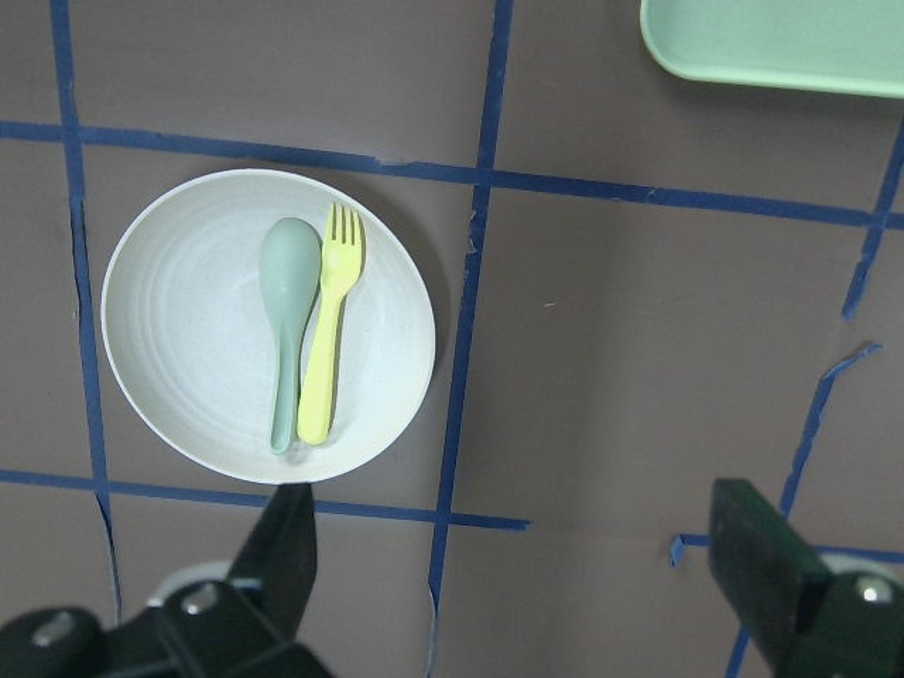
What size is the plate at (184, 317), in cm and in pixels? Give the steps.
Physical size ≈ 19.8 cm
Edge pixels: (102, 326), (434, 326)
Size in pixels = 434 - 102 = 332 px
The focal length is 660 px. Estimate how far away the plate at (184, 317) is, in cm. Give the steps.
Depth = focal length × physical size / size in pixels = 660 × 19.8 / 332 = 39.4 cm
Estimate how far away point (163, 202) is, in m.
0.373
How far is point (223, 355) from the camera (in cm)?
42.2
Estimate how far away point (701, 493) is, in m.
0.459
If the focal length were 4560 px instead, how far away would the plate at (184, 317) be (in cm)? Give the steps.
Depth = focal length × physical size / size in pixels = 4560 × 19.8 / 332 = 272.0 cm
